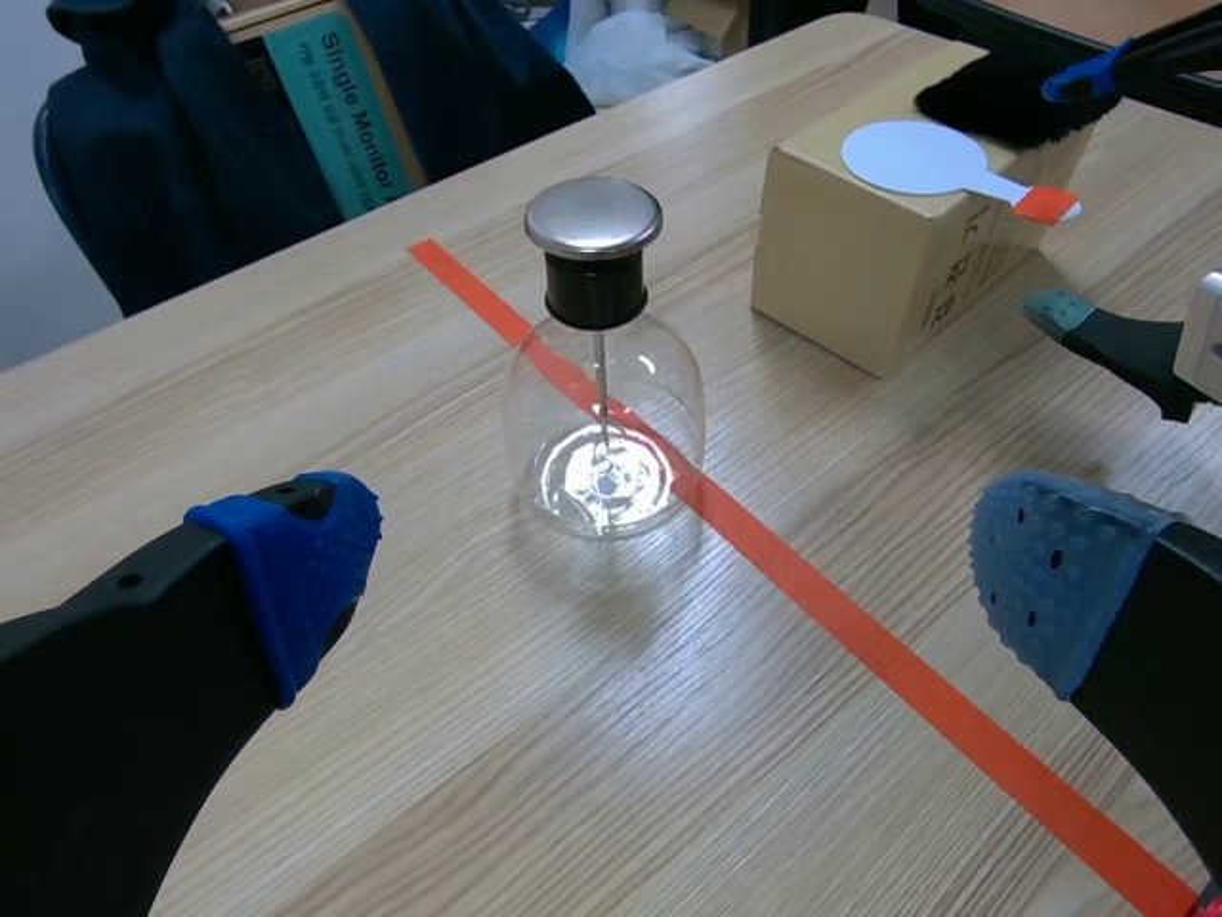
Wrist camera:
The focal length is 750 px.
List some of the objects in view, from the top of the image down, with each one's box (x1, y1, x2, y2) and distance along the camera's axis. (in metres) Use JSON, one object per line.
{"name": "dark blue jacket", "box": [48, 0, 592, 313], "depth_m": 0.516}
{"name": "cardboard box", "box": [221, 0, 426, 220], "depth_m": 0.534}
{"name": "black brush", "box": [915, 4, 1222, 149], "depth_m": 0.380}
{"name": "white plastic bag", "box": [567, 10, 710, 107], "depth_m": 1.881}
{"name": "cardboard box", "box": [752, 44, 1090, 376], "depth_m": 0.379}
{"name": "white round paddle", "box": [842, 120, 1083, 224], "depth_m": 0.362}
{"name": "clear glass bottle", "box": [504, 178, 705, 539], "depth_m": 0.315}
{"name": "red tape strip", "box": [1014, 185, 1079, 225], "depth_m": 0.331}
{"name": "red tape strip", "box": [409, 241, 1197, 917], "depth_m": 0.262}

